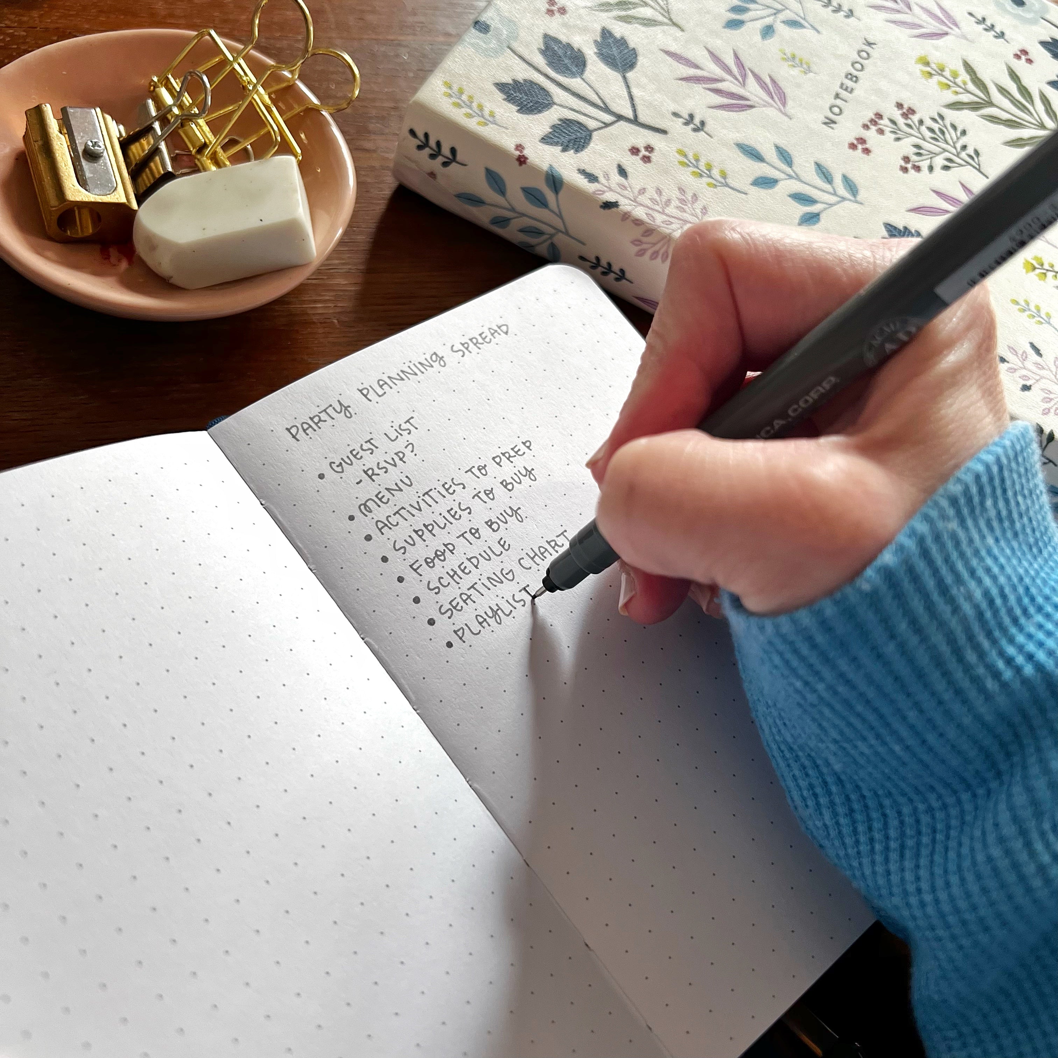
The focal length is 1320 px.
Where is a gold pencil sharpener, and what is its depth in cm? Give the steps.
Pixel: (79, 175)
Opposite edges: (46, 103), (106, 241)
Span in pixels = √((106 - 46)² + (241 - 103)²) = 150 px
True span ≈ 2.9 cm
Depth = focal length · true span / span in pixels = 1320 · 2.9 / 150 = 25.5 cm
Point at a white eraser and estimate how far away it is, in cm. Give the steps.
Pixel: (227, 224)
Opposite edges: (136, 244), (308, 205)
Span in pixels = √((308 - 136)² + (244 - 205)²) = 176 px
True span ≈ 3.3 cm
Depth = focal length · true span / span in pixels = 1320 · 3.3 / 176 = 24.8 cm
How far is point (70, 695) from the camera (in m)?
0.215
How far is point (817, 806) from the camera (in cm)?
22.0
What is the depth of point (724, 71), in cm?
30.5
